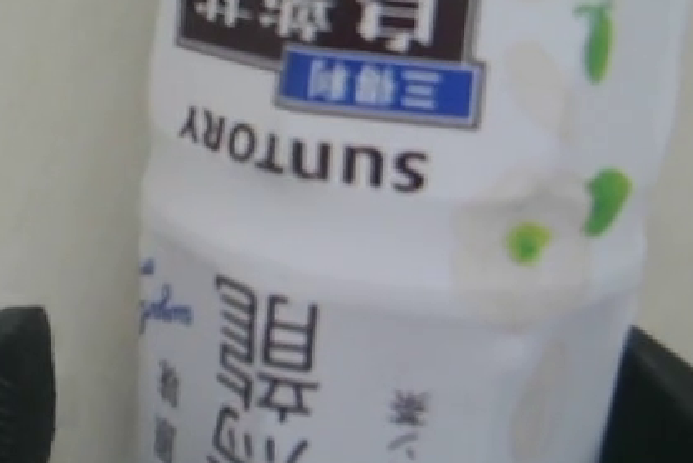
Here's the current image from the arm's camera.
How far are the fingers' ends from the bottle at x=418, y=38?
It's 63 millimetres.
